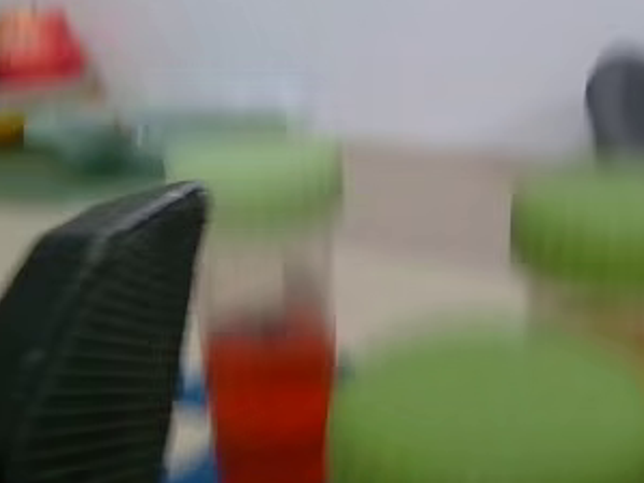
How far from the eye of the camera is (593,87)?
447 millimetres

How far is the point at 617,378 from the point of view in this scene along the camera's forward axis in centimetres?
8.3

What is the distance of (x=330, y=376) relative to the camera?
0.17 meters

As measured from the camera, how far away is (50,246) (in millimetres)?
78

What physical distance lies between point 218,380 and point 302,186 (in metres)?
0.04

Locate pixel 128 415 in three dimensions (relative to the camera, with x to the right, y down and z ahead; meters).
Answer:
(-0.016, 0.015, 0.077)

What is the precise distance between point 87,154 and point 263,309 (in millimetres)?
427

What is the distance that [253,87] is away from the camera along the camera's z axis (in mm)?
671

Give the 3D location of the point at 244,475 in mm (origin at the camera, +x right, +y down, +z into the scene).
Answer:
(-14, 44, 170)

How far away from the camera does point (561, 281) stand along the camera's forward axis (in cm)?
12.5

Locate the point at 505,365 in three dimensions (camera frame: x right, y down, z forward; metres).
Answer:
(0.019, 0.013, 0.087)

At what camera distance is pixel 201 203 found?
4.11 inches

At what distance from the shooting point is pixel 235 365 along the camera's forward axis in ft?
0.53

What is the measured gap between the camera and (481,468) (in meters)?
0.07
